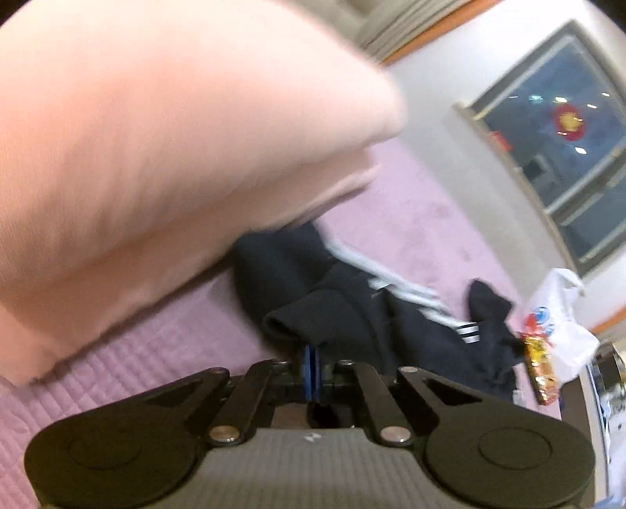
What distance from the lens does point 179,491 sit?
3.9 centimetres

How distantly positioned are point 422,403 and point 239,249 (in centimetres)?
16.8

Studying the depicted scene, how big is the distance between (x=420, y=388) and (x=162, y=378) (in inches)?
6.85

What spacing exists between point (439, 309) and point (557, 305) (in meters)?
0.819

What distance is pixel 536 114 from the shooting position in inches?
49.00

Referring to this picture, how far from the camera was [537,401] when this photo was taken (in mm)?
605

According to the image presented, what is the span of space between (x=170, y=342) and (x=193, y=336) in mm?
20

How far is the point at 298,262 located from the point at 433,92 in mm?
1798

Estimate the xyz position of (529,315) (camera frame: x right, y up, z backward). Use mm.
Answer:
(813, -156, -862)

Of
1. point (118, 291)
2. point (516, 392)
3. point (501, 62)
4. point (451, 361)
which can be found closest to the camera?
point (118, 291)

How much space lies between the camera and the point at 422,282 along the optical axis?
0.490 metres

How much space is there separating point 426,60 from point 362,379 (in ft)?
6.446

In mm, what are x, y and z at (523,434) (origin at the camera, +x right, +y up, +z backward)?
(51, -39, -48)

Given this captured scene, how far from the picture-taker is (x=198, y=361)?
20.2 centimetres

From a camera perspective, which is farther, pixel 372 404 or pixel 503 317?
pixel 503 317

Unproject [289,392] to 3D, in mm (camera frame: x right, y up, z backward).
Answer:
(-8, -42, -97)

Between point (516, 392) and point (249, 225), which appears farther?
point (516, 392)

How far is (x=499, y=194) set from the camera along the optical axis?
4.980ft

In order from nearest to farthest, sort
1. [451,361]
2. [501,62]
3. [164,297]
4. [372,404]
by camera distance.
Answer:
1. [372,404]
2. [164,297]
3. [451,361]
4. [501,62]

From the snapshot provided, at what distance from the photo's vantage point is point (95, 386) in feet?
0.469

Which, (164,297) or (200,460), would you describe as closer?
(200,460)

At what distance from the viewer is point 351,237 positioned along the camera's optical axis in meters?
0.427

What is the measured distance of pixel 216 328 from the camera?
0.228 m
